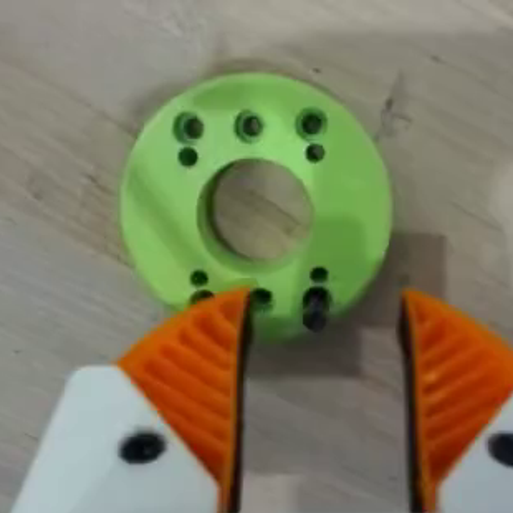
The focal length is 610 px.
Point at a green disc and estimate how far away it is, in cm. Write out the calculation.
Location: (245, 116)
Opposite edges: (130, 158), (385, 245)
Size in the image = sqrt((385 - 130)^2 + (245 - 158)^2) = 269 px
Actual size ≈ 8.7 cm
Depth = focal length * actual size / size in the image = 610 * 8.7 / 269 = 19.7 cm
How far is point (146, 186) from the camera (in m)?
0.20
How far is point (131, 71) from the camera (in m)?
0.20
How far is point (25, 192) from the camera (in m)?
0.21
